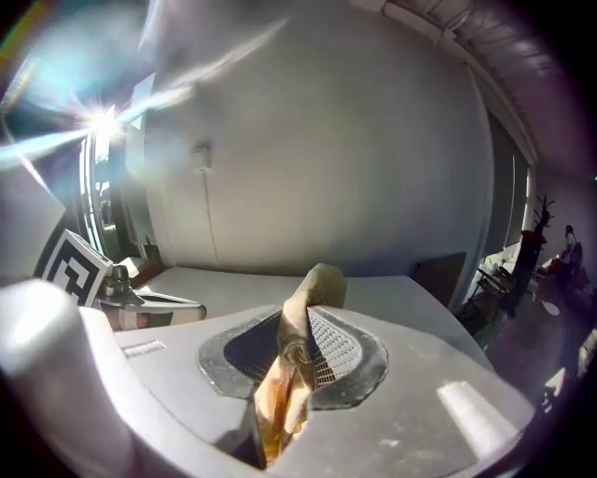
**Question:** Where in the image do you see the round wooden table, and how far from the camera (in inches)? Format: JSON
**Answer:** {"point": null, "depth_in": null}

**Question:** For the log: distance between the spot at pixel (254, 203) and the spot at pixel (240, 224) in inches? Round it. Format: JSON
**Answer:** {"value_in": 5}

